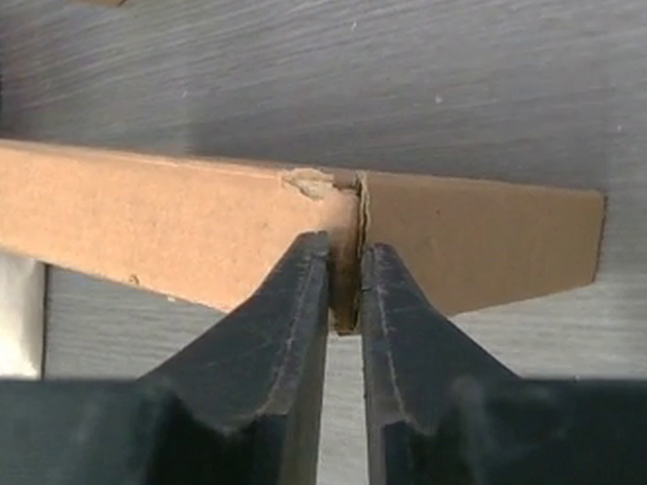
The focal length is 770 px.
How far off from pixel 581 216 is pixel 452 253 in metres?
0.08

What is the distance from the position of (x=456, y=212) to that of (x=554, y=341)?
0.345ft

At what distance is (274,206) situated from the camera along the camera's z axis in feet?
0.52

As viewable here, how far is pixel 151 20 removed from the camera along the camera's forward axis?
39.0cm

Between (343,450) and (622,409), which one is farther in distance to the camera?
(343,450)

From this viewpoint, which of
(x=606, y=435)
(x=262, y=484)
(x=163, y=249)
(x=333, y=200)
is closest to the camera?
(x=606, y=435)

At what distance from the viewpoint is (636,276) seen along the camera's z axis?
24.1 centimetres

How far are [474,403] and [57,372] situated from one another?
44.4cm

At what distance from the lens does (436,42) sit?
283 mm

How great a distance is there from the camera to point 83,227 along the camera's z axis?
19.6cm

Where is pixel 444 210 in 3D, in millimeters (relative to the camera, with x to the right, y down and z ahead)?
(27, -7, 171)

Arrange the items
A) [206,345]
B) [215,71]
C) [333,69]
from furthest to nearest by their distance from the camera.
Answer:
[215,71] → [333,69] → [206,345]

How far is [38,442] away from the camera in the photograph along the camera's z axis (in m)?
0.03

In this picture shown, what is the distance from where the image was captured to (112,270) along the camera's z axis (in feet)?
0.62

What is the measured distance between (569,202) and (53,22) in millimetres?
344

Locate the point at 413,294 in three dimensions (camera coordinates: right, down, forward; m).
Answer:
(0.013, 0.007, 0.112)

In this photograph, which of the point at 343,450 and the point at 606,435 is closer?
the point at 606,435

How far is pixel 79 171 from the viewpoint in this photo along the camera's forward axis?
0.641 ft

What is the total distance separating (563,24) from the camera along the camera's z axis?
0.824 feet

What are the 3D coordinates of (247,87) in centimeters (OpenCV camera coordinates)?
(-3.5, -7.2, 34.8)

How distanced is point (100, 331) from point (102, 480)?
0.40 meters

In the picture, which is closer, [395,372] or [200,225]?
[395,372]
